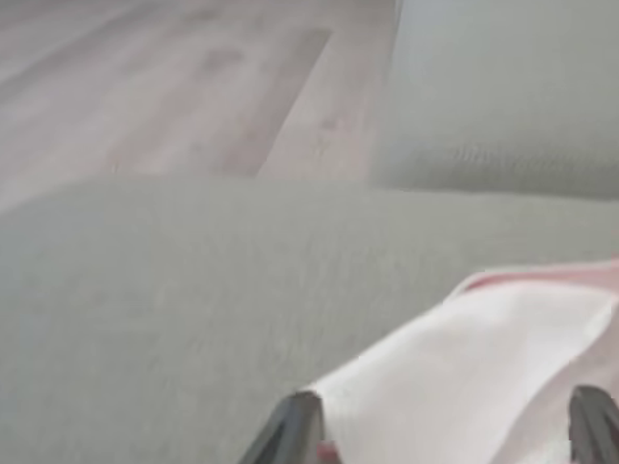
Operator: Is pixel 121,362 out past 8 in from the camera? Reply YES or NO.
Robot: YES
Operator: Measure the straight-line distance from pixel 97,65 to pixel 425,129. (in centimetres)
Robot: In the real scene, pixel 97,65 and pixel 425,129 are separated by 155.9 cm, point to point.
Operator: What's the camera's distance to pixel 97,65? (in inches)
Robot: The distance between the lens and pixel 97,65 is 78.1 in.
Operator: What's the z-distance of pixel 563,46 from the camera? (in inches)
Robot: The z-distance from the camera to pixel 563,46 is 28.6 in.
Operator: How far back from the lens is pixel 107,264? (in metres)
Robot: The estimated depth of pixel 107,264 from the camera is 0.345 m.
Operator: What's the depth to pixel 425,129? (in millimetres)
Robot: In camera coordinates, pixel 425,129 has a depth of 614 mm.
